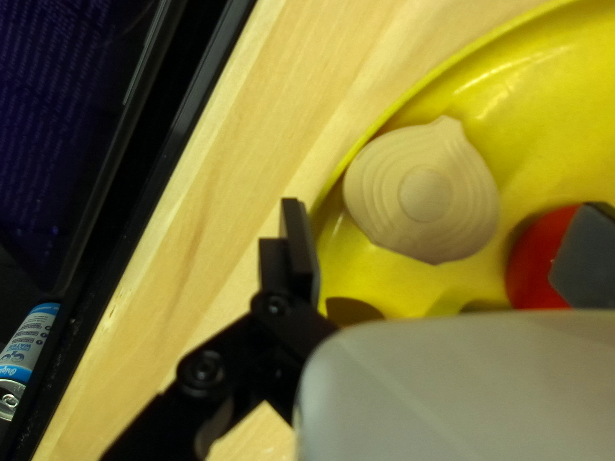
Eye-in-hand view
- the onion slice at (424, 192) width: 0.05 m
- Euclidean distance the onion slice at (424, 192) to the can at (23, 358): 0.42 m
